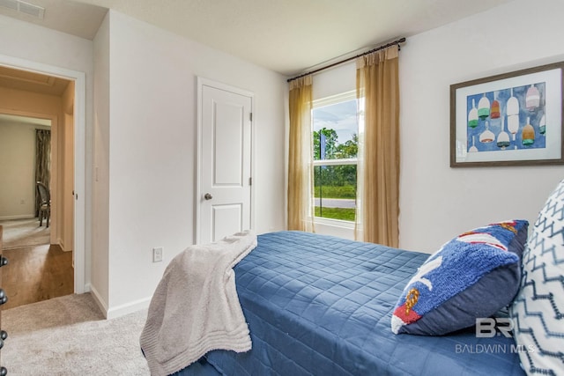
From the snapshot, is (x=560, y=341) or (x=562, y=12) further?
(x=562, y=12)

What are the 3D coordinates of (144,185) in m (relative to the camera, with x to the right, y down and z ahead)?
(-1.27, -0.02, 2.58)

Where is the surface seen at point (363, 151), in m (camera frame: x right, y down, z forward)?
(0.89, -0.39, 3.05)

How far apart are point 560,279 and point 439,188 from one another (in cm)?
215

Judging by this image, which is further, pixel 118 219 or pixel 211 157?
pixel 211 157

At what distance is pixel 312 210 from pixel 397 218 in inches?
44.3

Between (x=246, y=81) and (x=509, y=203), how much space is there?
2.91 meters

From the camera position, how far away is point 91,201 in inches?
114

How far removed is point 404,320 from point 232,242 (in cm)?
108

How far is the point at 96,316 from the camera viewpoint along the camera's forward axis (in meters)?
2.37

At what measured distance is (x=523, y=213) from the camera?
216 centimetres

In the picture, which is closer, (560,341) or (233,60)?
(560,341)

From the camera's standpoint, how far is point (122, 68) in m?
2.43

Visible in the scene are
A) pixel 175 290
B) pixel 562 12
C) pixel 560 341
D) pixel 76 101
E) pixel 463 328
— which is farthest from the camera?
pixel 76 101

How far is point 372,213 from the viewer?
2928mm

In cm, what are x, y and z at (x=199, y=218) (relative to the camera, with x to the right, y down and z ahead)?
(-87, 33, 296)

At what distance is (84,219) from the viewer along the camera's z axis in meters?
2.87

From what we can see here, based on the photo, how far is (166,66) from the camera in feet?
8.96

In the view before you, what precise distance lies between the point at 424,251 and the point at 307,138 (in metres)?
1.90

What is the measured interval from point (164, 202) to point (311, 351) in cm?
222

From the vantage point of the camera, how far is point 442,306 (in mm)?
772

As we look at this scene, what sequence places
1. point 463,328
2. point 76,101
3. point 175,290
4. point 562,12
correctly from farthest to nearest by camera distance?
point 76,101 > point 562,12 > point 175,290 > point 463,328

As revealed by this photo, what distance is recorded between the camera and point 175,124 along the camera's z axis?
2801mm
